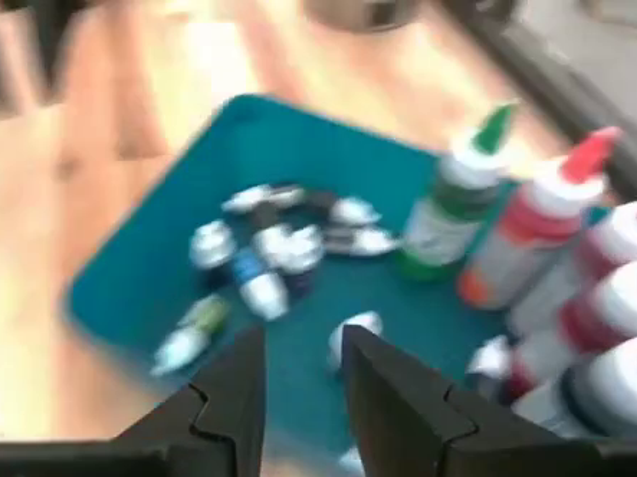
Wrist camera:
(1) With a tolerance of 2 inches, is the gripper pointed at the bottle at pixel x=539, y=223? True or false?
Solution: False
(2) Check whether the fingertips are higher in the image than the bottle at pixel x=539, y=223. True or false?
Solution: False
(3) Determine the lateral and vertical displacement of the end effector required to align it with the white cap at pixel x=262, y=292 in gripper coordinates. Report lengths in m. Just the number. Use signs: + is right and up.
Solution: -0.008, -0.054
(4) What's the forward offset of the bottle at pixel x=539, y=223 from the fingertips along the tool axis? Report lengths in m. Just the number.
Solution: 0.122
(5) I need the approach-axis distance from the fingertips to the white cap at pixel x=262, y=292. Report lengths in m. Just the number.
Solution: 0.149
